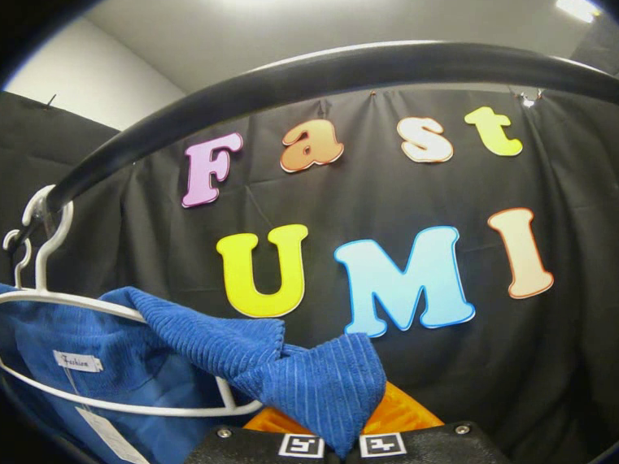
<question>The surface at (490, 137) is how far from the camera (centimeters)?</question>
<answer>It's roughly 70.9 cm from the lens.</answer>
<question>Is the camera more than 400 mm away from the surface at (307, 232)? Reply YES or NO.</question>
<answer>YES</answer>
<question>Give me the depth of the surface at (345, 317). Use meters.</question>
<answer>Its depth is about 0.668 m.</answer>
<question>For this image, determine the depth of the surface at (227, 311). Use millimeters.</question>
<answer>Its depth is about 802 mm.</answer>
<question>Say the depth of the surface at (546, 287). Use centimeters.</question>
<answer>Maybe 50.2 cm.</answer>
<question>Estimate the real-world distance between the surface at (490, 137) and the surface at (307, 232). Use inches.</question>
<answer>It's about 29.6 in.</answer>
